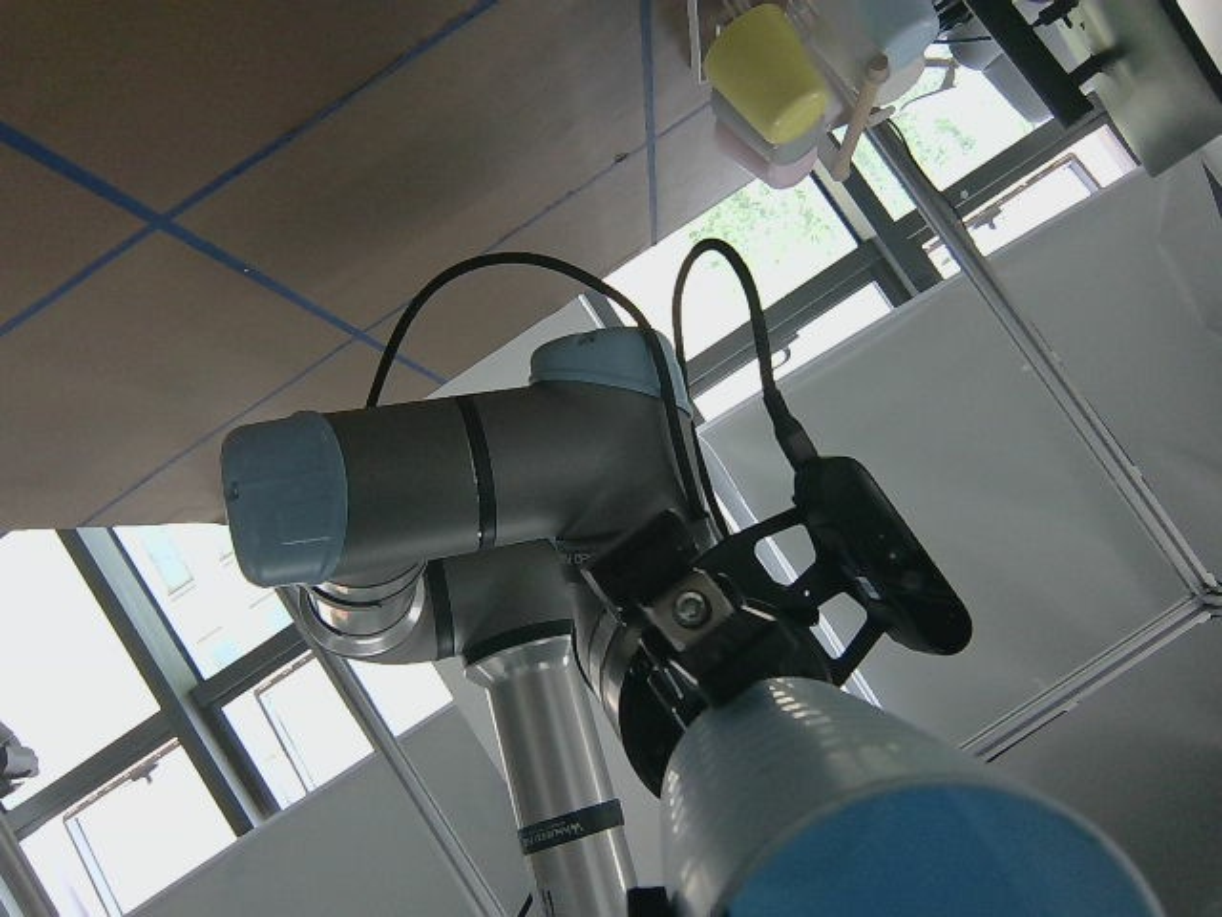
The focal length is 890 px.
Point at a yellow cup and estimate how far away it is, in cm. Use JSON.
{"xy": [757, 65], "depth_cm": 68.2}
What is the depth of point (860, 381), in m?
2.593
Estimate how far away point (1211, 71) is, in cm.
84.9
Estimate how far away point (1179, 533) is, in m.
1.310
